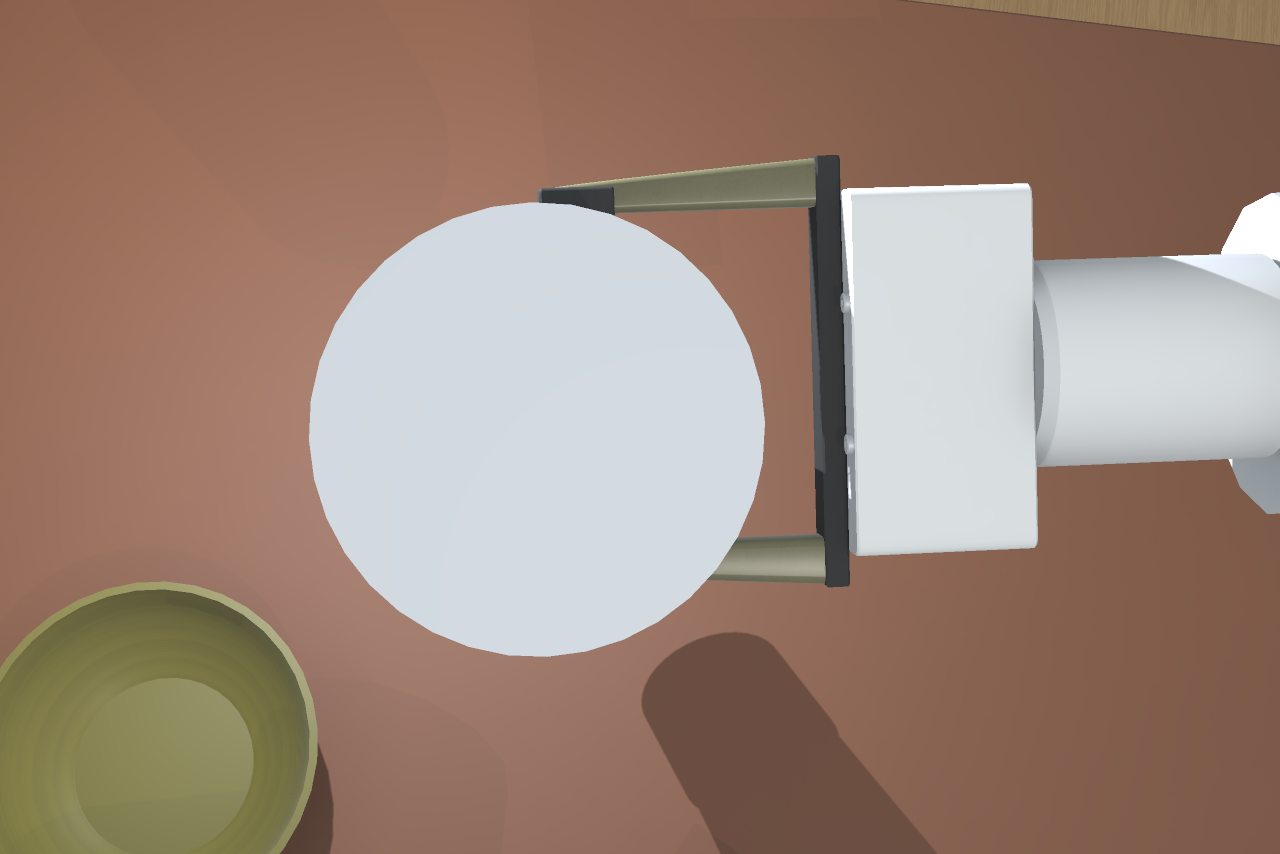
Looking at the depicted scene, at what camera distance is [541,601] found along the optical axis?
1.090 feet

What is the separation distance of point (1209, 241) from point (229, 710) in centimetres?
43.1

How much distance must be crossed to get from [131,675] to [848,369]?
0.38m

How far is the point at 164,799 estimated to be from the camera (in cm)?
73.5

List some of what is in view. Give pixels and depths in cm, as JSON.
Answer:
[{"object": "bottle", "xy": [536, 429], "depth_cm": 33.0}]

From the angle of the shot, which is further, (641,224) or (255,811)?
(641,224)

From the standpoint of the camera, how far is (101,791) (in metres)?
0.74

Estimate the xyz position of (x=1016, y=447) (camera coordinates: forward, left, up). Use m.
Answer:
(0.476, -0.091, -0.005)

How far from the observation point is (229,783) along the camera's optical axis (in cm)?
73.7

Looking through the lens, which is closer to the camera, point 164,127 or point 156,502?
point 156,502

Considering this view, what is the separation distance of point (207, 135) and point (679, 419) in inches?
21.53

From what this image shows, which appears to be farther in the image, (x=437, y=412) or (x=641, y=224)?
(x=641, y=224)

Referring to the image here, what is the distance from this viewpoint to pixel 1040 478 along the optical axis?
2.536ft

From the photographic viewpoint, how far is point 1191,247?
31.65 inches

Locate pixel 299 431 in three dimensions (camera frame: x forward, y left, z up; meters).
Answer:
(0.787, 0.135, -0.002)

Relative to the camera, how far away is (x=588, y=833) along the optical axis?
0.73 metres

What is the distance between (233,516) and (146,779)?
0.11 meters

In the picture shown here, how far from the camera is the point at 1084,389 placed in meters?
0.47
